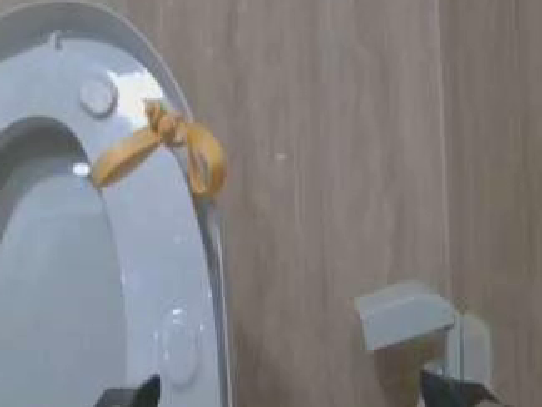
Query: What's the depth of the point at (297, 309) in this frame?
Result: ~76.9 cm
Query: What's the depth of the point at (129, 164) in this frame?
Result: ~49.8 cm
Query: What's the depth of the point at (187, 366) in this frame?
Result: ~43.9 cm
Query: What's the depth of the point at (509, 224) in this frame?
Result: ~66.5 cm
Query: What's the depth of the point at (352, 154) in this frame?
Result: ~78.8 cm
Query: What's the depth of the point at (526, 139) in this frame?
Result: ~62.7 cm
